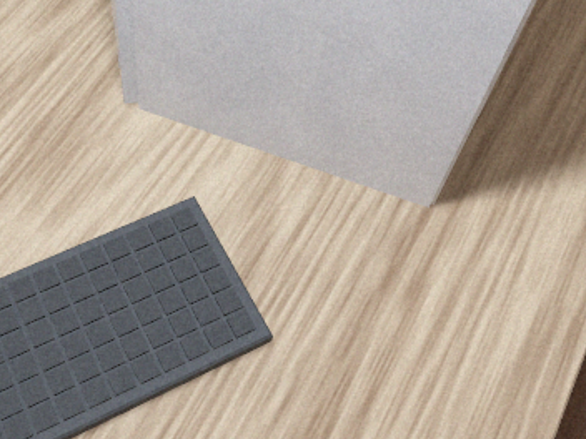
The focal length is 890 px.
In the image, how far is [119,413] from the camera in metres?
0.63

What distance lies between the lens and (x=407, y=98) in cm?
63.2

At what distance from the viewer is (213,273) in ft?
2.21

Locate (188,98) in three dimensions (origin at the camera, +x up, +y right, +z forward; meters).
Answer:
(0.099, -0.085, 0.718)

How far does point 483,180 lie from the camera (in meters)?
0.76

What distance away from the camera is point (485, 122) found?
789mm

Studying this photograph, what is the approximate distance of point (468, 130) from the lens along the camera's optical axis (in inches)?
25.49

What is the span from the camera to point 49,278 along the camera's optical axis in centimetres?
65.5

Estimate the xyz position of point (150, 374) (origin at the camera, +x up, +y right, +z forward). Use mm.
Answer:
(-109, -100, 631)

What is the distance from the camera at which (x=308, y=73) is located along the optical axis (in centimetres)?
64.2

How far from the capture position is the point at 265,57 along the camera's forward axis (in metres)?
0.64
